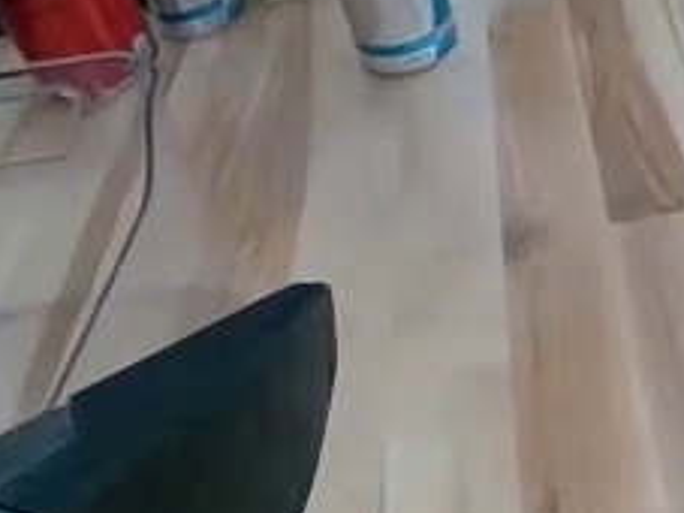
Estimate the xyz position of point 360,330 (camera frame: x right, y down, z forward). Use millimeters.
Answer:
(9, 27, 381)

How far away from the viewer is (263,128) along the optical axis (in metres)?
0.507

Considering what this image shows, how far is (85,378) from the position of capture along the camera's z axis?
410mm

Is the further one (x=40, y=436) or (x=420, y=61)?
(x=420, y=61)

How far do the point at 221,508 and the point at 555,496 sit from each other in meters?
0.234

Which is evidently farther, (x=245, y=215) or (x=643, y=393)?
(x=245, y=215)

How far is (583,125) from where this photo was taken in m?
0.429

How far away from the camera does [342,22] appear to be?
0.566 metres

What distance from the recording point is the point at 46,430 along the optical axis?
78mm

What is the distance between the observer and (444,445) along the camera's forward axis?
32.9 centimetres

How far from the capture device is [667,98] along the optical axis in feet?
1.393

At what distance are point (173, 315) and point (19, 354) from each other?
0.063 metres

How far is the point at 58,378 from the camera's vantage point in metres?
0.415

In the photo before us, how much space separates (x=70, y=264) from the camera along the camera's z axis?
46.9cm

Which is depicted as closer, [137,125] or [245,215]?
[245,215]

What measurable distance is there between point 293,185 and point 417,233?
77 mm

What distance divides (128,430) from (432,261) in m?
0.324

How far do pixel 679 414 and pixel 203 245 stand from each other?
0.226 m

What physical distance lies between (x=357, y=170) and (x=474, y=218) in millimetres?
73

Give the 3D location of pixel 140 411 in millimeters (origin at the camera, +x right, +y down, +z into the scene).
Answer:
(-14, 11, 79)

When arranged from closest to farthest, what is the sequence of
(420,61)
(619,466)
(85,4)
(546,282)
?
(619,466) < (546,282) < (420,61) < (85,4)

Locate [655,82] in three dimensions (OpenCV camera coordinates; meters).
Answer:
(0.145, -0.080, 0.435)

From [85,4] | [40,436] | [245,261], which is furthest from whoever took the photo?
[85,4]
